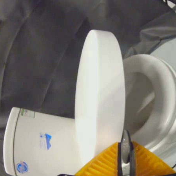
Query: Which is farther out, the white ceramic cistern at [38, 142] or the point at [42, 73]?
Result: I think the point at [42, 73].
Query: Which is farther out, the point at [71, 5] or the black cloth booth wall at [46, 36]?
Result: I think the black cloth booth wall at [46, 36].
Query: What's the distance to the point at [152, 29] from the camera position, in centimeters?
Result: It's about 78.7 centimeters away.
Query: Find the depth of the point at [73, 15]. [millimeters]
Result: Depth: 738 millimeters.
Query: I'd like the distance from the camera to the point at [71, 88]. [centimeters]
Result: The depth is 112.2 centimeters.
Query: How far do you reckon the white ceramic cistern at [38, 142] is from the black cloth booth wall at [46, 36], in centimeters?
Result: It's about 74.6 centimeters.
